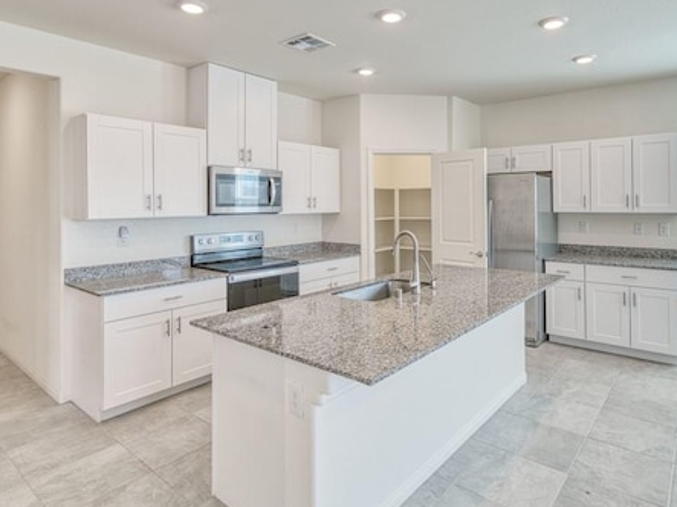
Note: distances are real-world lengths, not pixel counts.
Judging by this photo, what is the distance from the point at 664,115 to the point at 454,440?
3.83m

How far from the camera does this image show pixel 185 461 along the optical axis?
267 cm

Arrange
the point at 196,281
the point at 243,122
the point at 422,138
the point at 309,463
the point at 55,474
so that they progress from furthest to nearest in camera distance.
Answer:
1. the point at 422,138
2. the point at 243,122
3. the point at 196,281
4. the point at 55,474
5. the point at 309,463

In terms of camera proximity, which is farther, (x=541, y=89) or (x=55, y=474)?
(x=541, y=89)

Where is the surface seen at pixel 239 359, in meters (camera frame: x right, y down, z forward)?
(-0.42, 0.46, 2.04)

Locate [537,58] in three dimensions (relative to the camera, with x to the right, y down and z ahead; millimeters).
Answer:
(1644, -1599, 3807)

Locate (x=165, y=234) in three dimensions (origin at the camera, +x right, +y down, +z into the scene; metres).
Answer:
(-1.44, -0.15, 4.12)

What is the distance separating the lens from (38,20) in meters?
3.27

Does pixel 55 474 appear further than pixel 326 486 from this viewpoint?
Yes

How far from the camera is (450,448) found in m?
2.56

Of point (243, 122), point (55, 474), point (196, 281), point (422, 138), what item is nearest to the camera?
point (55, 474)

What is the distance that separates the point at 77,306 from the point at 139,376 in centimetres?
69

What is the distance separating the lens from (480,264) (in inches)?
185

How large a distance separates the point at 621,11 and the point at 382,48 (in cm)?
162

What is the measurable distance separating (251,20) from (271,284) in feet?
6.67

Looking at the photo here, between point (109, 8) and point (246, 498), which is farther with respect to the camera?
point (109, 8)

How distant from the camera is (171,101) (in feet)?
13.6

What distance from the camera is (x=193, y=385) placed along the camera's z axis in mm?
3772

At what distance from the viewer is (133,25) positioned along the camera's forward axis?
129 inches

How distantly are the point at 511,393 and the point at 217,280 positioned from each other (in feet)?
7.85

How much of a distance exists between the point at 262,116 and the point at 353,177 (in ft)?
3.93

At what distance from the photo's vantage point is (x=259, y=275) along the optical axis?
403 centimetres

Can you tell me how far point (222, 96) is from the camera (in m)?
4.16
